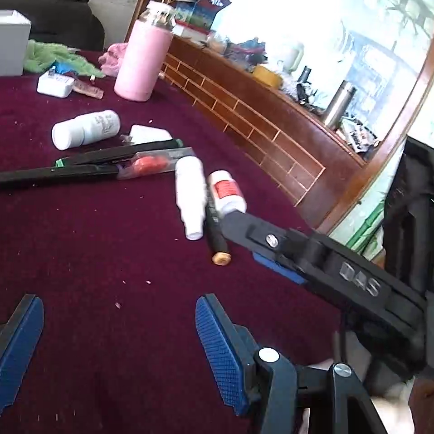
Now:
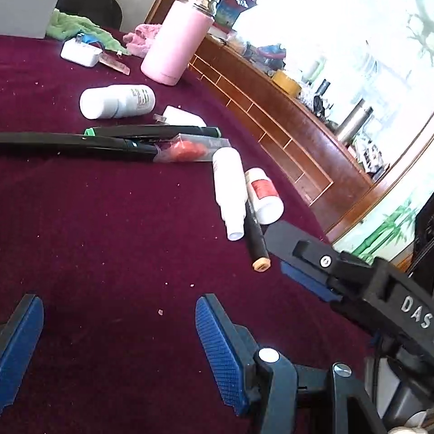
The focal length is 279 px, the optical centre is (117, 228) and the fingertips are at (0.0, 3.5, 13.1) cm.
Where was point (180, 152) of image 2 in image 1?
[141, 167]
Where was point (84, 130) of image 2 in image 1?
[55, 162]
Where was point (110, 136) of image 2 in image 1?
[77, 164]
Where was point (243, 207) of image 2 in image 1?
[201, 209]
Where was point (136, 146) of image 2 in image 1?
[99, 169]
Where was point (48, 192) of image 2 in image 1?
[27, 217]
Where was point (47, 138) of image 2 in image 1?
[25, 174]
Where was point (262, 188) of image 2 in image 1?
[223, 188]
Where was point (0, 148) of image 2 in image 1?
out of view
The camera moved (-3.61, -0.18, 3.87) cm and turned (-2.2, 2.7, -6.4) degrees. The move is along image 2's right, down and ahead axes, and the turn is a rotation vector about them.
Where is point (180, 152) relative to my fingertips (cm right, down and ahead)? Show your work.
Same point in image 1: (141, 167)
Lens distortion: small
With the camera's turn undone = (141, 167) rotated by (2.2, -2.7, 6.4) degrees = (135, 158)
Shift in x = 135 - 180 = -45 px
Pixels from centre = 135 - 117 = 18 px
Depth = (focal length · move right - pixels from centre · move ahead) / shift = (279 · (-3.61) - 18 · 3.87) / (-45) = (-1007.19 - 69.66) / (-45) = -1076.85 / (-45) = 23.9 cm
Right of the camera ≈ 5.7 cm
Down from the camera ≈ -6.9 cm
Offset = (right, down, depth) - fingertips = (5.7, -6.9, 23.9) - (0.0, 3.5, 13.1) = (5.7, -10.4, 10.8) cm
Between the fingers? no
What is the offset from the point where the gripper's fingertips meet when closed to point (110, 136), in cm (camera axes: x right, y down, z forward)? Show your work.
Same point in image 1: (77, 164)
Lens distortion: small
With the camera's turn undone = (77, 164) rotated by (2.2, -2.7, 6.4) degrees = (71, 147)
Shift in x = 71 - 110 = -39 px
Pixels from centre = 71 - 117 = -46 px
Depth = (focal length · move right - pixels from centre · move ahead) / shift = (279 · (-3.61) - (-46) · 3.87) / (-39) = (-1007.19 - (-178.02)) / (-39) = -829.17 / (-39) = 21.3 cm
Right of the camera ≈ -0.5 cm
Down from the camera ≈ -7.3 cm
Offset = (right, down, depth) - fingertips = (-0.5, -7.3, 21.3) - (0.0, 3.5, 13.1) = (-0.5, -10.8, 8.2) cm
Between the fingers? no
